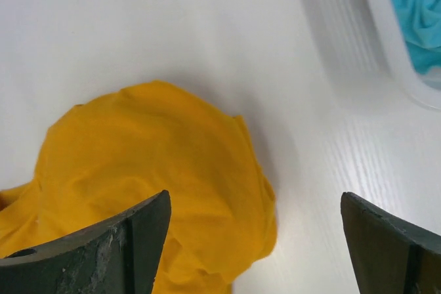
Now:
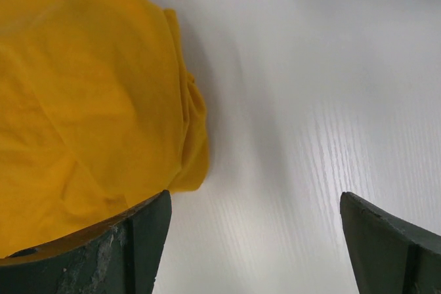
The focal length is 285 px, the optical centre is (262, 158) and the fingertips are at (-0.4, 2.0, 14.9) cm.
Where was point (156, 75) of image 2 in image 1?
[243, 183]
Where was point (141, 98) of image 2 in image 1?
[235, 204]
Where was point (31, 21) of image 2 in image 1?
[152, 154]
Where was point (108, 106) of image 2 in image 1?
[211, 211]
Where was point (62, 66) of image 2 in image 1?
[177, 186]
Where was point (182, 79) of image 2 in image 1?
[260, 180]
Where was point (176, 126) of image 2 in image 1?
[259, 218]
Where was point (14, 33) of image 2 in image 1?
[144, 166]
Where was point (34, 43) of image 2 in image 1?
[157, 173]
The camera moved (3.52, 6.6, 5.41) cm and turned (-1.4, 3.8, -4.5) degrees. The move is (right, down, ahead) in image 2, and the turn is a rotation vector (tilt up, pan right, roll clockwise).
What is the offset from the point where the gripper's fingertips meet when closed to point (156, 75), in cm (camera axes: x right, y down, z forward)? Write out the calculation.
Match in image 1: (243, 183)
Lens distortion: small
With the camera's turn undone = (243, 183) rotated by (1.4, -3.8, 4.5) degrees = (222, 174)
Shift in y = 174 - 75 = 99 px
Pixels from centre = 174 - 158 = 16 px
Depth = (focal length * move down - pixels from centre * move ahead) / shift = (285 * 6.6 - 16 * 5.41) / 99 = (1881 - 86.56) / 99 = 1794.44 / 99 = 18.1 cm
Right of the camera = (x - centre x) * depth / focal length = (156 - 262) * 18.1 / 285 = -6.7 cm
Down from the camera = (y - centre y) * depth / focal length = (75 - 158) * 18.1 / 285 = -5.3 cm
From the fingertips = (right, down, depth) - fingertips = (-6.7, -5.3, 18.1) - (-0.4, 2.0, 14.9) = (-6.3, -7.3, 3.2) cm
Between the fingers? no
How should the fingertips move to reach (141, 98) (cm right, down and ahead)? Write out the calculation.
Match in image 1: (235, 204)
Lens distortion: small
With the camera's turn undone = (235, 204) rotated by (1.4, -3.8, 4.5) degrees = (213, 194)
Shift in y = 194 - 98 = 96 px
Pixels from centre = 194 - 158 = 36 px
Depth = (focal length * move down - pixels from centre * move ahead) / shift = (285 * 6.6 - 36 * 5.41) / 96 = (1881 - 194.76) / 96 = 1686.24 / 96 = 17.6 cm
Right of the camera = (x - centre x) * depth / focal length = (141 - 262) * 17.6 / 285 = -7.5 cm
Down from the camera = (y - centre y) * depth / focal length = (98 - 158) * 17.6 / 285 = -3.7 cm
From the fingertips = (right, down, depth) - fingertips = (-7.5, -3.7, 17.6) - (-0.4, 2.0, 14.9) = (-7.1, -5.7, 2.7) cm
Between the fingers? no
